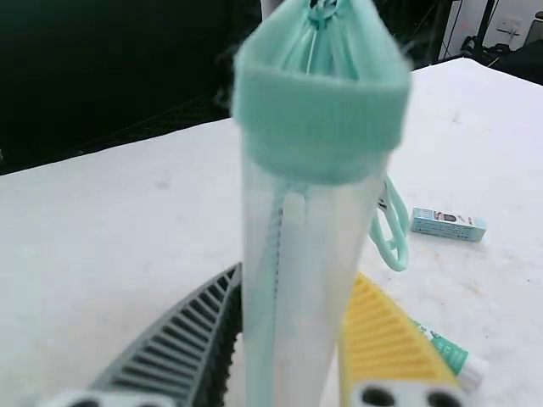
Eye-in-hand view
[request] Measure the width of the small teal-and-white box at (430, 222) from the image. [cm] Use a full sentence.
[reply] The real width of the small teal-and-white box at (430, 222) is roughly 1.9 centimeters.
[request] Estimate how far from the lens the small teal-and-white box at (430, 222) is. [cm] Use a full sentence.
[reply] The distance from the camera to the small teal-and-white box at (430, 222) is 31.1 centimeters.
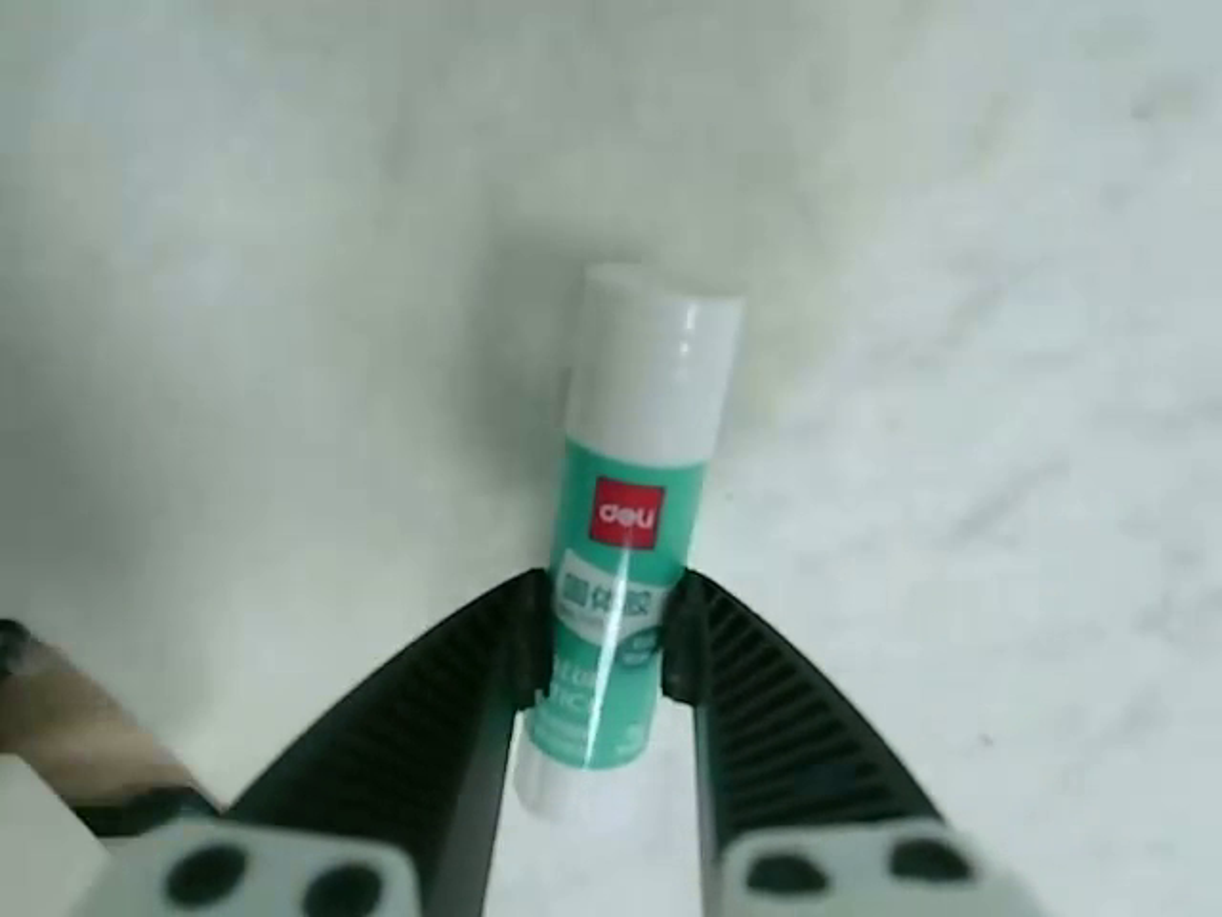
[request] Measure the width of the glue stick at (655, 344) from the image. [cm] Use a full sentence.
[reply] The real width of the glue stick at (655, 344) is roughly 2.0 centimeters.
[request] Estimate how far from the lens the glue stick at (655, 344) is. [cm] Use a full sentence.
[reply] The distance from the camera to the glue stick at (655, 344) is 11.0 centimeters.
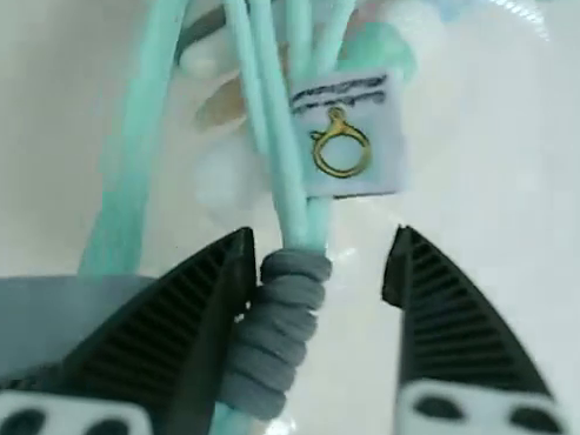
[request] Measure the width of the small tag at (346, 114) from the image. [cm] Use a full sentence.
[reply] The real width of the small tag at (346, 114) is roughly 2.5 centimeters.
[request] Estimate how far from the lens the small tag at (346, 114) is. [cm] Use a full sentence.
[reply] The distance from the camera to the small tag at (346, 114) is 12.9 centimeters.
